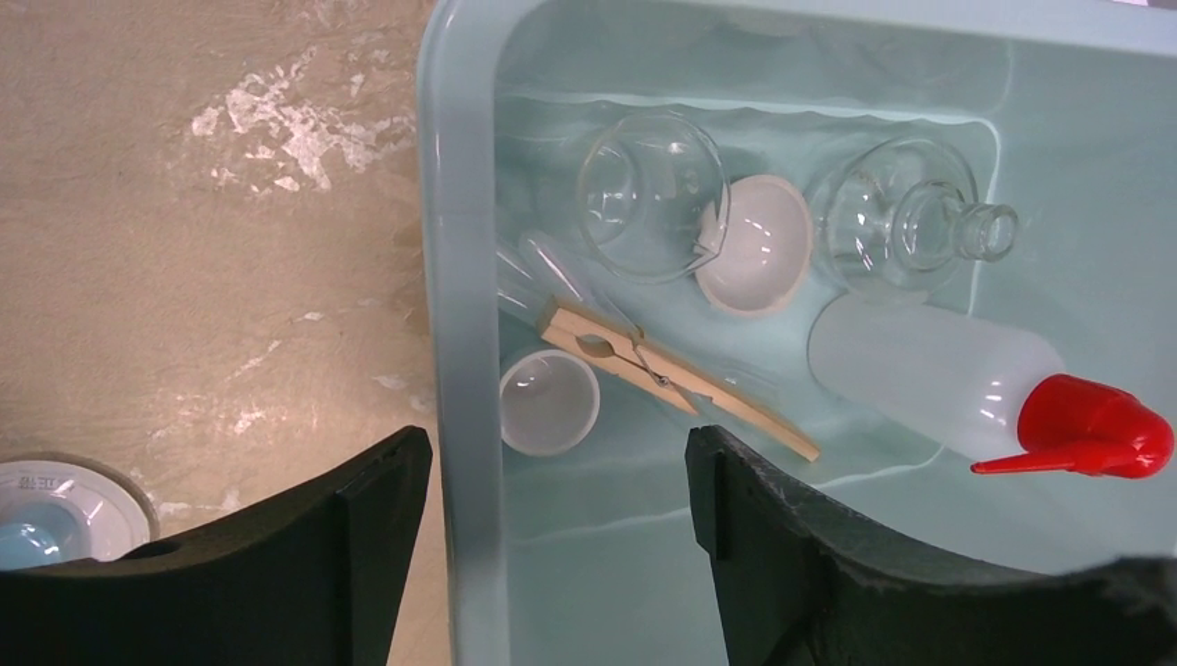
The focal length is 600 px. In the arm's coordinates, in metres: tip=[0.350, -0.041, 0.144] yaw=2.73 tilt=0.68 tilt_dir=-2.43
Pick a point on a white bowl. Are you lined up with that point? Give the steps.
White bowl: at (750, 280)
Going straight down, the gripper lands at: (484, 336)
Error right in the picture ≈ 0.126 m
Error up in the picture ≈ 0.020 m
Picture right, in the arm's axes = (cos(yaw), sin(yaw)) = (cos(2.73), sin(2.73)) = (-0.916, 0.400)
Picture up, in the arm's axes = (-sin(yaw), cos(yaw)) = (-0.400, -0.916)
Move = error right × picture right + error up × picture up = 0.126 × (-0.916, 0.400) + 0.020 × (-0.400, -0.916) = (-0.123, 0.032) m
Target = tip + move = (0.350, -0.041) + (-0.123, 0.032) = (0.227, -0.009) m
Distance to move = √((-0.123)² + 0.032²) = 0.127 m
Lined up (within 0.02 m)? 0.127 ≥ 0.02, so no
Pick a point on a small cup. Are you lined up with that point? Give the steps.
Small cup: at (550, 389)
Going straight down, the gripper lands at: (484, 336)
Error right in the picture ≈ 0.025 m
Error up in the picture ≈ -0.023 m
Picture right, in the arm's axes = (cos(yaw), sin(yaw)) = (cos(2.73), sin(2.73)) = (-0.916, 0.400)
Picture up, in the arm's axes = (-sin(yaw), cos(yaw)) = (-0.400, -0.916)
Move = error right × picture right + error up × picture up = 0.025 × (-0.916, 0.400) + (-0.023) × (-0.400, -0.916) = (-0.014, 0.031) m
Target = tip + move = (0.350, -0.041) + (-0.014, 0.031) = (0.336, -0.010) m
Distance to move = √((-0.014)² + 0.031²) = 0.034 m
Lined up (within 0.02 m)? 0.034 ≥ 0.02, so no
